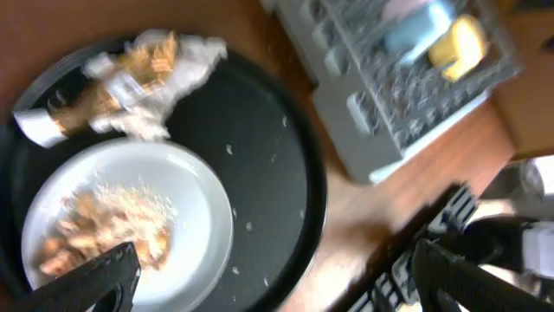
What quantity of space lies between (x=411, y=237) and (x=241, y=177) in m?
0.34

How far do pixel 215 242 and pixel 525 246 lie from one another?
1.218ft

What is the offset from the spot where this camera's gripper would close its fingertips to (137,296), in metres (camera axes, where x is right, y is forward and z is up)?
(-0.137, 0.180, -0.104)

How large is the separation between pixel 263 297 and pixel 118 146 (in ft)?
0.79

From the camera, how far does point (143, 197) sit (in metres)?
0.30

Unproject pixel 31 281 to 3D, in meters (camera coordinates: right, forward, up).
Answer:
(-0.203, 0.231, -0.103)

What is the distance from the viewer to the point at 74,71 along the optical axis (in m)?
0.29

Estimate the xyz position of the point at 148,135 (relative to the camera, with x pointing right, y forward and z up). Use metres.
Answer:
(-0.141, 0.306, 0.023)

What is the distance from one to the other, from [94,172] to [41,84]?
0.320 feet

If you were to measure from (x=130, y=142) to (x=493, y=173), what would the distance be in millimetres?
805

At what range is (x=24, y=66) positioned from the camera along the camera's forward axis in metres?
0.28

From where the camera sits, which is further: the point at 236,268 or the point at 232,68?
the point at 232,68

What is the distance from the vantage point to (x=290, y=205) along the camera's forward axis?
39.0cm

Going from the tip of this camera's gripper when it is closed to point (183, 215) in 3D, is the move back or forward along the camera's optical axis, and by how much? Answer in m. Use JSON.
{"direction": "forward", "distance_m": 0.221}

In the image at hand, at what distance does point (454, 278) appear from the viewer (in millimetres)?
73

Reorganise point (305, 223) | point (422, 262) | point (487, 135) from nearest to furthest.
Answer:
1. point (422, 262)
2. point (305, 223)
3. point (487, 135)

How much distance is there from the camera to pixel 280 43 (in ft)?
1.49

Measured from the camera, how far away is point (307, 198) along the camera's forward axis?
0.41 m

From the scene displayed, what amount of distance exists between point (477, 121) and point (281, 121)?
589 mm

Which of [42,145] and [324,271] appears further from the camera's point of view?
[324,271]

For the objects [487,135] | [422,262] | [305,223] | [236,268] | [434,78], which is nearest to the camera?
[422,262]

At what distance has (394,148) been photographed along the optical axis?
38.2 cm

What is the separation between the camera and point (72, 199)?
267 mm

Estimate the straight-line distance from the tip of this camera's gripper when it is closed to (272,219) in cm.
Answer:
28.1

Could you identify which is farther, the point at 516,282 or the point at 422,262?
the point at 516,282

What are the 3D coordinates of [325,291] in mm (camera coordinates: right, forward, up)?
(67, 390, -187)

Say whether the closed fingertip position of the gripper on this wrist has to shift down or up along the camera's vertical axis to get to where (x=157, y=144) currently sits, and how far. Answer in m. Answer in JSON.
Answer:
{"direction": "up", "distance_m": 0.048}
